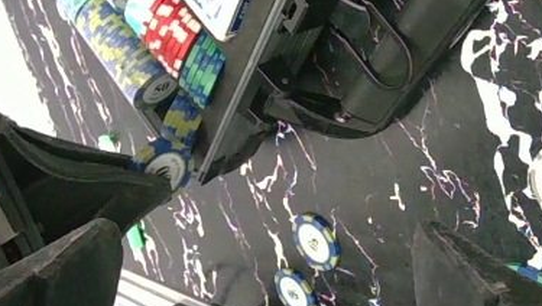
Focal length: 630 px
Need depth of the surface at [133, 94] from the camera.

The distance between the camera and the surface at [133, 94] comes out to 371 millimetres.

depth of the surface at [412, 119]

Relative to the camera, the surface at [412, 119] sits at a depth of 305 millimetres.

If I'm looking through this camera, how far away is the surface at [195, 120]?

In camera coordinates, the surface at [195, 120] has a depth of 355 millimetres.

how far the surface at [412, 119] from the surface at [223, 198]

Straight-line distance, the surface at [412, 119] to the surface at [223, 198]: 209 millimetres.

